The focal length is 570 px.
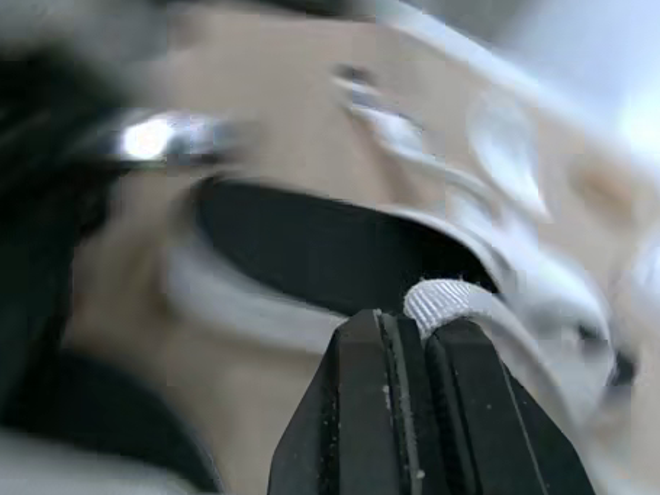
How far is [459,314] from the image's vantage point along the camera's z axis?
10.6cm

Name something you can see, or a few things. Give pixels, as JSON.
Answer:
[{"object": "strap", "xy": [447, 302]}]

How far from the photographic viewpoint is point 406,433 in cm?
6.3

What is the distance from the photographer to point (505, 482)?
5.7 cm

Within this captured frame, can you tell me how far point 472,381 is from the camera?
6.6cm

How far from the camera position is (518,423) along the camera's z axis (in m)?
0.063

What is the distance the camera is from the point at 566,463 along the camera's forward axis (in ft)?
0.206

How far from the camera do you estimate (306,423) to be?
6.9 centimetres

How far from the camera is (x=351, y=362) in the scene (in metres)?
0.074
